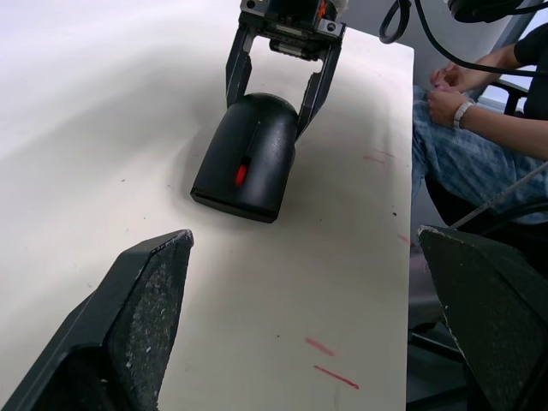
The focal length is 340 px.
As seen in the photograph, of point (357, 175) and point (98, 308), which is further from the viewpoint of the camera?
point (357, 175)

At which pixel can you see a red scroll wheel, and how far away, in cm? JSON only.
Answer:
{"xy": [241, 174], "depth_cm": 21.4}

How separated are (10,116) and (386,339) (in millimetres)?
289

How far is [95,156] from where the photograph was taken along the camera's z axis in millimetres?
228

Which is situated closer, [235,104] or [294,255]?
[294,255]

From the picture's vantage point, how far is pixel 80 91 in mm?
282

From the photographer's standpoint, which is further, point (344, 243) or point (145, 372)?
point (344, 243)

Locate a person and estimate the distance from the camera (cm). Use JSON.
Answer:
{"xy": [479, 128], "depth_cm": 83.6}

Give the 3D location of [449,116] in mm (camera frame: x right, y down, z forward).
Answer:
(451, -234, 874)

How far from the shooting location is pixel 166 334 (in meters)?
0.08

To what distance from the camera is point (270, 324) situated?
0.552 feet

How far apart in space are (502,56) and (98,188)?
1.18 meters

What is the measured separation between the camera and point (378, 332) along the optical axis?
7.06 inches

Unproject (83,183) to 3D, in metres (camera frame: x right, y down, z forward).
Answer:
(-0.120, -0.014, 0.207)

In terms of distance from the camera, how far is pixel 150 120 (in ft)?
0.90

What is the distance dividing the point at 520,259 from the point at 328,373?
0.369 feet

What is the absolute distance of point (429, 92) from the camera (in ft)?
3.04

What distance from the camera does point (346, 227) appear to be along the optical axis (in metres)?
0.23
